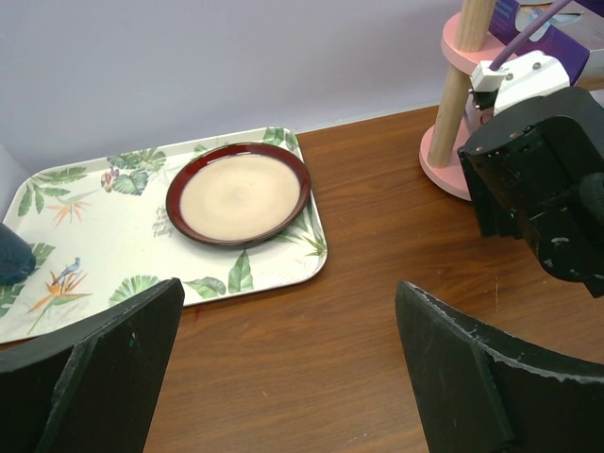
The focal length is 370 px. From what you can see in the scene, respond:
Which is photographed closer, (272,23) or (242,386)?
(242,386)

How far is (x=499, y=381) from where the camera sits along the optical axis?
0.071 metres

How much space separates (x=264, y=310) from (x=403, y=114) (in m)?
0.427

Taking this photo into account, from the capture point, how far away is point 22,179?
59.8 cm

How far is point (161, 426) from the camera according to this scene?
0.358m

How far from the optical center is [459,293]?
0.422 meters

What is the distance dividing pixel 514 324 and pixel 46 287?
1.847ft

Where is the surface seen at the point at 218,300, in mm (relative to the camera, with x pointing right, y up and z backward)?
(-107, -85, -441)

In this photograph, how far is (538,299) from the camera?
411 mm

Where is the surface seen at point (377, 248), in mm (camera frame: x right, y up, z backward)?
(88, -24, -470)

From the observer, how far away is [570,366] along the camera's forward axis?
6.8 centimetres

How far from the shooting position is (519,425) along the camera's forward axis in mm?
65

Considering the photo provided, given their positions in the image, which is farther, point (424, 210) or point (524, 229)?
point (424, 210)

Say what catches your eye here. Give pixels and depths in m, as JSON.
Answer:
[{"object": "brown plate", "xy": [237, 192], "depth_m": 0.529}, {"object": "flowered tray", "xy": [93, 217], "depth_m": 0.535}]

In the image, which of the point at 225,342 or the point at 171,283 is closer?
the point at 171,283

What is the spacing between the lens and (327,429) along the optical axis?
34.5 centimetres

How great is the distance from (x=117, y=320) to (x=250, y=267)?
0.362 meters

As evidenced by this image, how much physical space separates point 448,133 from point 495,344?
436mm
